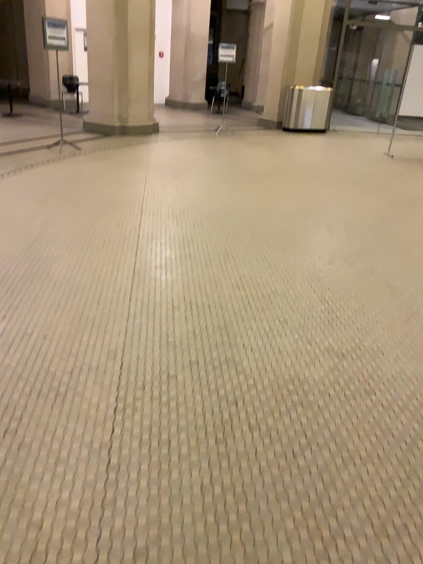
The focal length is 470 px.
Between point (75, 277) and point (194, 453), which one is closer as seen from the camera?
point (194, 453)

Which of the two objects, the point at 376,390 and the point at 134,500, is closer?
the point at 134,500

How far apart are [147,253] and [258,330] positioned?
139 centimetres

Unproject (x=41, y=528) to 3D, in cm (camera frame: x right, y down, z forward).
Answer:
(-56, 85, 157)

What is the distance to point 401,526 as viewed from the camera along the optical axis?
166cm

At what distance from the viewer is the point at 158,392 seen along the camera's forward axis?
224 centimetres

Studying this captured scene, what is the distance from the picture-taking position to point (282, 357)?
8.52 ft

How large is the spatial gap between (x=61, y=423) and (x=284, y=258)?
245 cm

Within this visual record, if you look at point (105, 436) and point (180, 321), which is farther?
point (180, 321)

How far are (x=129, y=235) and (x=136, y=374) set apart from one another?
6.74 ft

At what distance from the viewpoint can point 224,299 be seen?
3174mm

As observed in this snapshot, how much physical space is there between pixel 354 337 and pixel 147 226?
2.31 meters

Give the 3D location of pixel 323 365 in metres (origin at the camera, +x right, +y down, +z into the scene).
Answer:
(0.61, 0.49, 2.54)

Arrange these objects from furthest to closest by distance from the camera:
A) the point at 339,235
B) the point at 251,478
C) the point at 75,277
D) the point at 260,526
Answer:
the point at 339,235 → the point at 75,277 → the point at 251,478 → the point at 260,526

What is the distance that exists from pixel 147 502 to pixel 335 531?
665 millimetres

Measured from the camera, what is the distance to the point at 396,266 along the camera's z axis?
13.0 feet

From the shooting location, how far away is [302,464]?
1.89 metres

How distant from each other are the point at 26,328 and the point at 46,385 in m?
0.58

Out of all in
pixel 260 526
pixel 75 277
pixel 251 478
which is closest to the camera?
pixel 260 526

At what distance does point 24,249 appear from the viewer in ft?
12.3

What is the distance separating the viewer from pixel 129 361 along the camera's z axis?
8.06ft

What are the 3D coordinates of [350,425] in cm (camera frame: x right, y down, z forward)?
(63, 68, 212)

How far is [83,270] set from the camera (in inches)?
136
